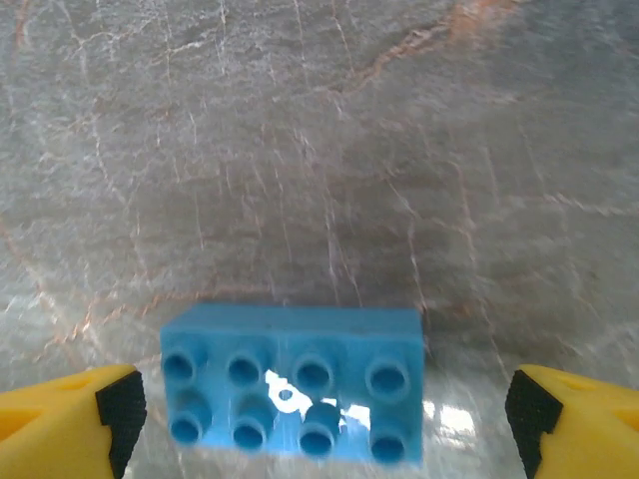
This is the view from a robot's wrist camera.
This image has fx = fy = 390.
The distance from the fingertips to the light blue four-stud lego is 0.6 cm.
